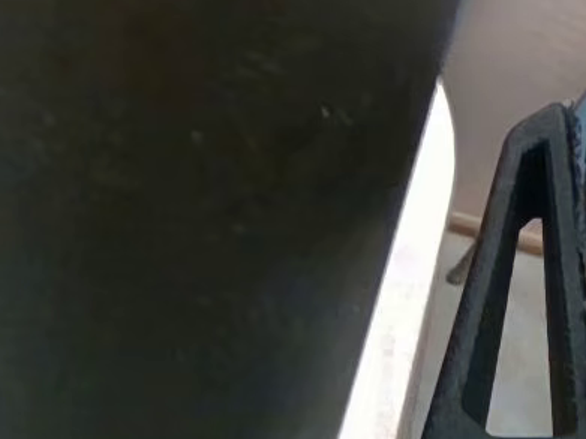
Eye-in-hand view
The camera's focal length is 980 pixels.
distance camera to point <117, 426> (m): 0.101
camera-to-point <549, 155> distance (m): 0.112
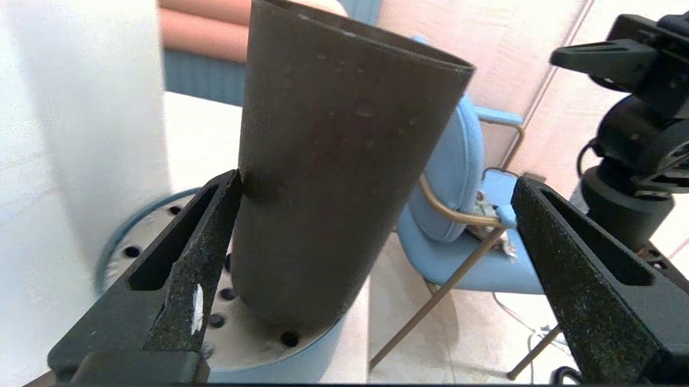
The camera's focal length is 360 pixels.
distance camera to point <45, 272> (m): 0.136
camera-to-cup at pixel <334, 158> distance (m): 0.110
